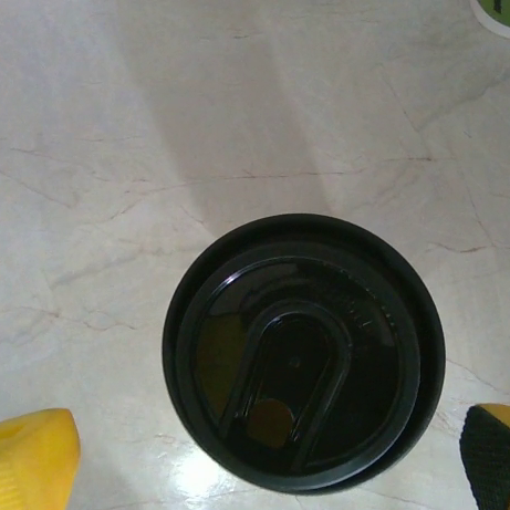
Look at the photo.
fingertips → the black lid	5 cm
